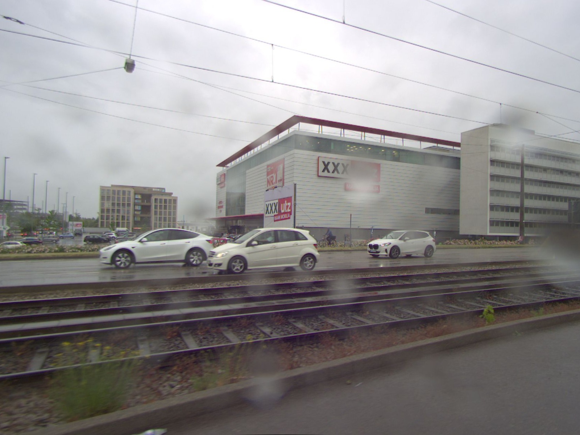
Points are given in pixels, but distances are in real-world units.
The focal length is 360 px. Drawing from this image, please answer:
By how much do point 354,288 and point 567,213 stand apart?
2025 inches

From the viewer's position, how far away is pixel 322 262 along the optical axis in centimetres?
1374

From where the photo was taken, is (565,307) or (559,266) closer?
(565,307)

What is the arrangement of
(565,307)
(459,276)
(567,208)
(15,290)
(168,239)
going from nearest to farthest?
(565,307) → (15,290) → (459,276) → (168,239) → (567,208)

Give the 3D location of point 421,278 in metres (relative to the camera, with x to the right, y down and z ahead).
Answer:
(4.52, 2.01, 12.40)

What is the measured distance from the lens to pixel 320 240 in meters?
13.8

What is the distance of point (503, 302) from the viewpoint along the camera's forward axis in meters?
8.27

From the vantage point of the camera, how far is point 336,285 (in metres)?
10.6

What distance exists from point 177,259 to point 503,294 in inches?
465

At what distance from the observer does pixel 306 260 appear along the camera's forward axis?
13.5 meters

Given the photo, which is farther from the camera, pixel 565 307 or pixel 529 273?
pixel 529 273

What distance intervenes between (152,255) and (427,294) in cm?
1079

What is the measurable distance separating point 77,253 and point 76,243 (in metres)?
5.55

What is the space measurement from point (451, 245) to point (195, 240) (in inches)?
1135

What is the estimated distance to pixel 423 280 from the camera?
10.9 metres

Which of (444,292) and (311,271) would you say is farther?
(311,271)

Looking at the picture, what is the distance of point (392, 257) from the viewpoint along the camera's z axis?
20038 mm

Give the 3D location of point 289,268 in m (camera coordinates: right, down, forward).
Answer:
(-0.02, 1.80, 13.12)

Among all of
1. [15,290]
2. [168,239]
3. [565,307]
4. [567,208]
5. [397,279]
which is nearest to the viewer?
[565,307]

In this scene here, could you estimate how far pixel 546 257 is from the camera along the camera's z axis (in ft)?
61.2

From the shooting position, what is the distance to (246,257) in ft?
40.6

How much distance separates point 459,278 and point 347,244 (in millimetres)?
20262

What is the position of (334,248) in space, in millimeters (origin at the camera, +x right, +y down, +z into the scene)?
(3637, 2427, 29798)
